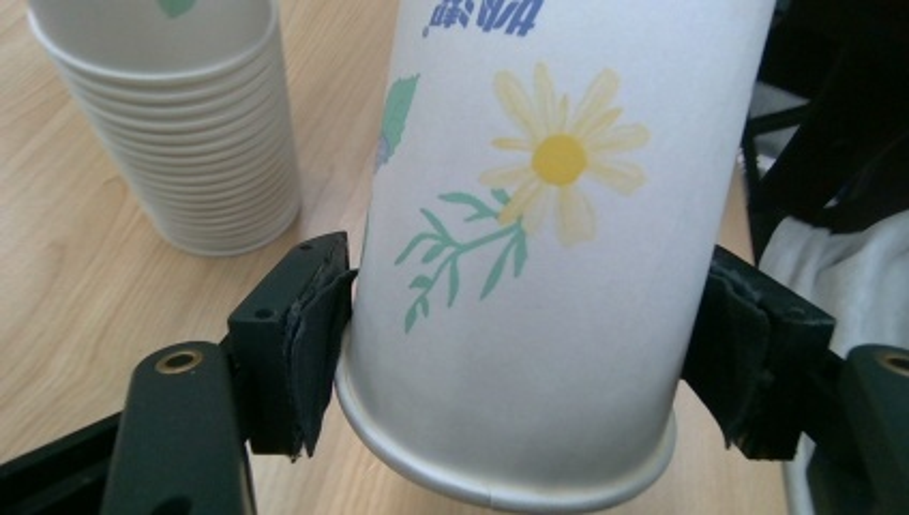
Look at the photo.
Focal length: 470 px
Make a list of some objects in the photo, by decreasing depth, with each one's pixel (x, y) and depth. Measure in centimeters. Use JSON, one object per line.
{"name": "white cloth", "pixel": [860, 280], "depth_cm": 25.7}
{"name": "stack of paper cups", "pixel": [189, 101], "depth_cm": 14.8}
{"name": "stack of paper cups", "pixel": [552, 179], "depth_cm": 7.5}

